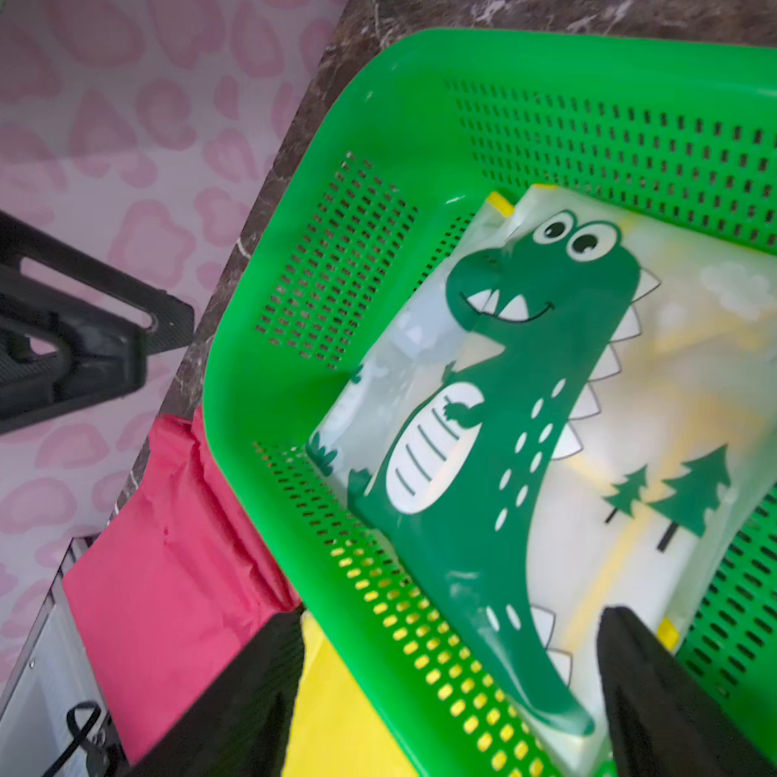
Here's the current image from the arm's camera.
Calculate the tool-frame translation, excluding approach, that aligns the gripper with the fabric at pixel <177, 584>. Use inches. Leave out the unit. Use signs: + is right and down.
-8.6, 8.0

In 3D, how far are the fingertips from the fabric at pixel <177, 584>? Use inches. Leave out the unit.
13.8

